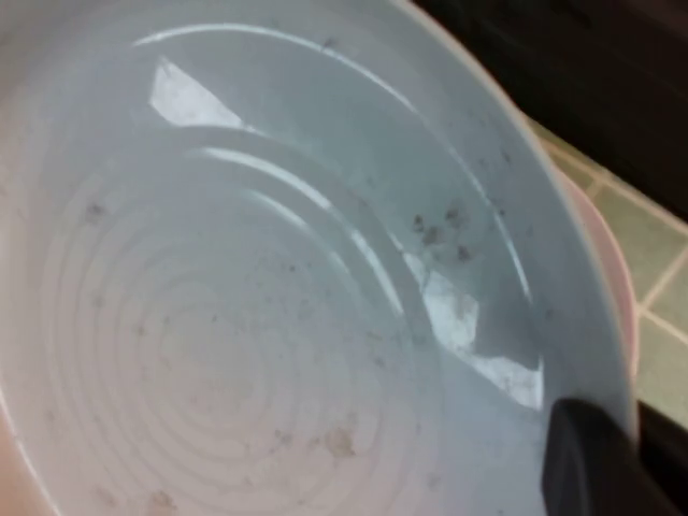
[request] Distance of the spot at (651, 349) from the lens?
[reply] 30.0 centimeters
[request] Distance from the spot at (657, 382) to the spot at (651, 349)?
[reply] 1.5 centimeters
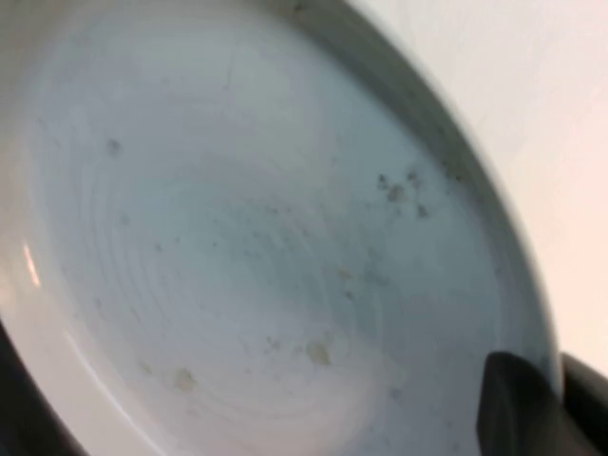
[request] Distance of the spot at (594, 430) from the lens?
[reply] 9.2 centimeters
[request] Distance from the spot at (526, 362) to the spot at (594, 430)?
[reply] 1.8 centimeters
